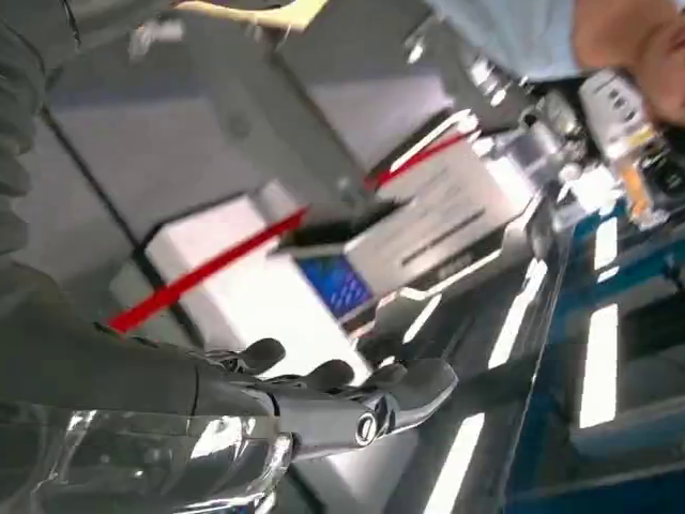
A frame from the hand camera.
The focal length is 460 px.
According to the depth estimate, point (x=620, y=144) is 1.78m from the camera.
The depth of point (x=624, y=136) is 1.77m.
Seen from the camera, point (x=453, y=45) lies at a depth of 3.04m.
